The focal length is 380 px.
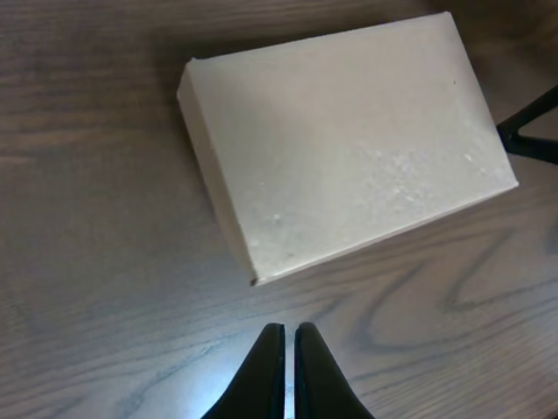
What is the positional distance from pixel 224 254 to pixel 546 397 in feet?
1.15

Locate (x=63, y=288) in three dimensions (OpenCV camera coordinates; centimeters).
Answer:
(-16.1, 5.9, 28.4)

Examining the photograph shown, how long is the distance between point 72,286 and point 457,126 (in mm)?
302

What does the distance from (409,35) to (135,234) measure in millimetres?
250

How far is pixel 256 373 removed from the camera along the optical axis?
6.7cm

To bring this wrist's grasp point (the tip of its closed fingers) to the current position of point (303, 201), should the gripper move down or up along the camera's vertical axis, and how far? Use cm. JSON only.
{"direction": "up", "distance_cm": 3.8}

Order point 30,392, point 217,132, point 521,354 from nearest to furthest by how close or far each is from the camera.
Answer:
point 217,132 → point 30,392 → point 521,354

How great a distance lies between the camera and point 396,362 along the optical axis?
0.34 metres

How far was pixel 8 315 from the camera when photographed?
27.5 centimetres

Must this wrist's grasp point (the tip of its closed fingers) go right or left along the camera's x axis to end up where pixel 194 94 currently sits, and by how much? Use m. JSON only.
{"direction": "left", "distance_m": 0.050}

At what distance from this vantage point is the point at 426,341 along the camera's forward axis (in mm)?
344

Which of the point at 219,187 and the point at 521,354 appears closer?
the point at 219,187

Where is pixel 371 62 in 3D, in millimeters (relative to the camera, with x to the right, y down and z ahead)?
(61, -97, 247)

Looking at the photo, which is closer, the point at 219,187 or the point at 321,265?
the point at 219,187

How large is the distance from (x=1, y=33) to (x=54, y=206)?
0.14 metres

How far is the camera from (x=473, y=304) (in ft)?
1.18

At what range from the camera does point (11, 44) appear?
295 millimetres

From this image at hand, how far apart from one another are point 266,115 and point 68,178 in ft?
0.57

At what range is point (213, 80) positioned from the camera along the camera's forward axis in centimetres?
22.1

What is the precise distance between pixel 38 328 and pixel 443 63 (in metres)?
0.35

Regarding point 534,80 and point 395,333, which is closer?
point 395,333

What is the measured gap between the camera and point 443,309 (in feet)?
1.15

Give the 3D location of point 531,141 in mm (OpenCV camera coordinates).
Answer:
(168, -45, 244)

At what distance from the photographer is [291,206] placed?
0.22 meters

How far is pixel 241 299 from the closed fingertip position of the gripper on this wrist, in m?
0.22

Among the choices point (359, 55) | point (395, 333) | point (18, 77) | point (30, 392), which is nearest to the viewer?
point (359, 55)

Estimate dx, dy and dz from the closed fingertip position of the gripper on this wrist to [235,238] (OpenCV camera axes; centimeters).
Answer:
(-2.7, -1.7, 12.7)
